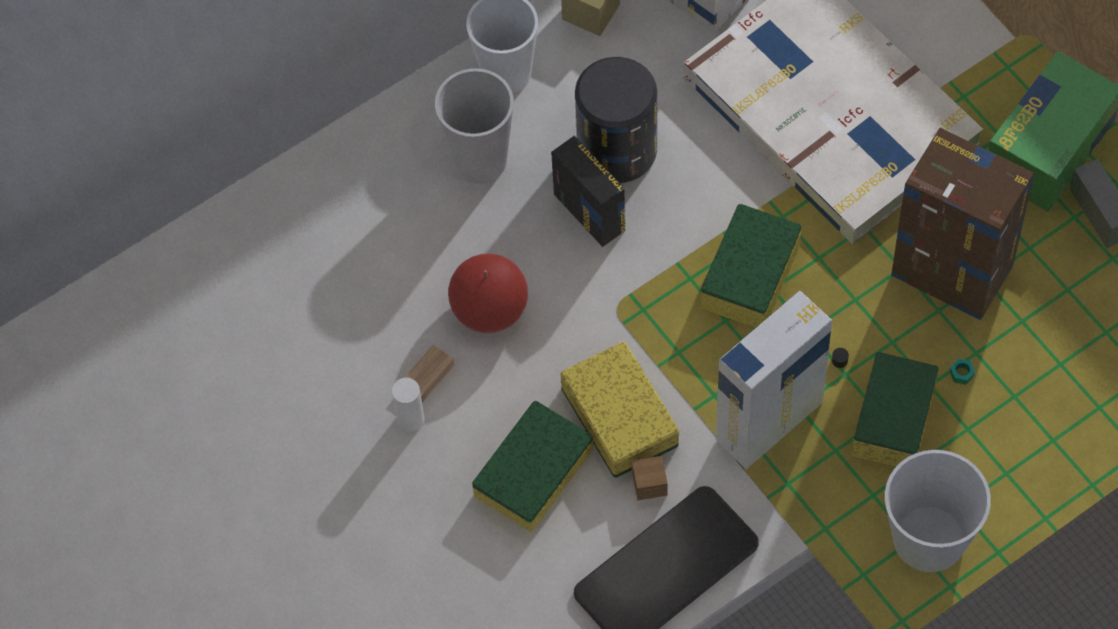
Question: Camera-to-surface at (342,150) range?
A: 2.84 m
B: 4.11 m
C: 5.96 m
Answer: A: 2.84 m

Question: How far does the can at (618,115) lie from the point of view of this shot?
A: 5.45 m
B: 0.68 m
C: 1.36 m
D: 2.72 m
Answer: D: 2.72 m

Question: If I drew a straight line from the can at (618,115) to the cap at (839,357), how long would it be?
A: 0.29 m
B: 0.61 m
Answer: A: 0.29 m

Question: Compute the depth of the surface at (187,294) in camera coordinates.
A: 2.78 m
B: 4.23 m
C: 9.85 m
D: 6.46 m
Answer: A: 2.78 m

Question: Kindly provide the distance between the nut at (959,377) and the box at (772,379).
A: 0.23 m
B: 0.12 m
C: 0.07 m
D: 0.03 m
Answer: A: 0.23 m

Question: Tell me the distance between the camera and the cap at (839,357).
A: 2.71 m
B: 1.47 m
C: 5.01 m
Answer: A: 2.71 m

